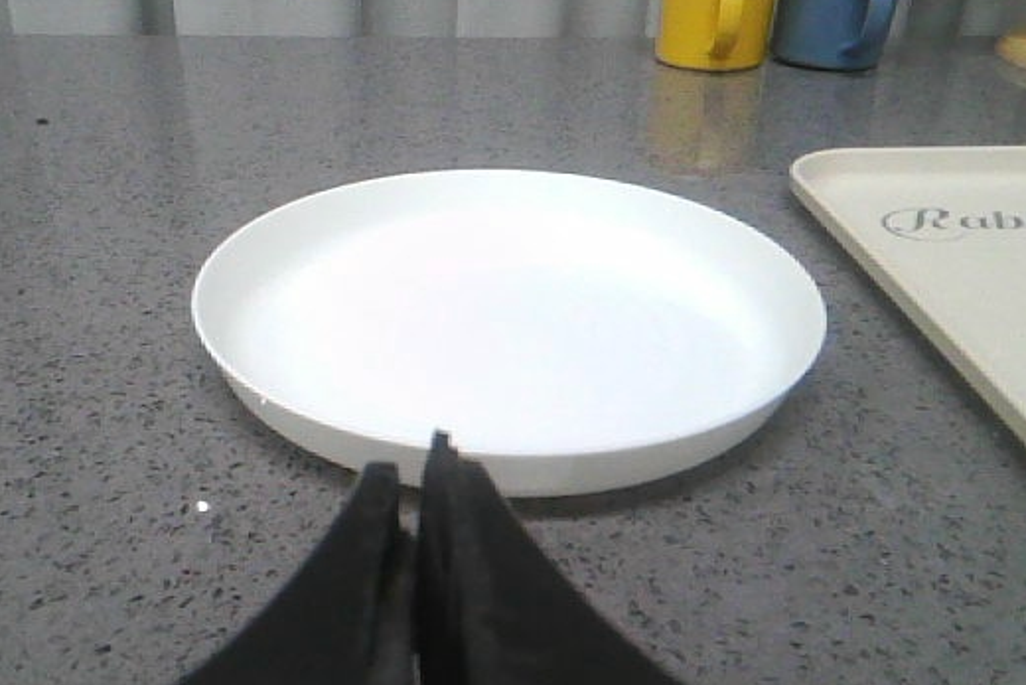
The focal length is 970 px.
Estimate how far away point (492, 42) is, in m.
0.683
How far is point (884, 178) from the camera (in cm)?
41.8
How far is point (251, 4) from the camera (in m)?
0.679
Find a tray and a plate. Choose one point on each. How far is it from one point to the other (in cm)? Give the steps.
Tray: at (950, 226), depth ~ 37.3 cm
Plate: at (598, 332), depth ~ 30.5 cm
Difference in the image plane ~ 15.1 cm
Depth difference = 37.3 - 30.5 = 6.8 cm
Distance = sqrt(difference in the image plane**2 + depth difference**2) = sqrt(15.1**2 + 6.8**2) = 16.6 cm
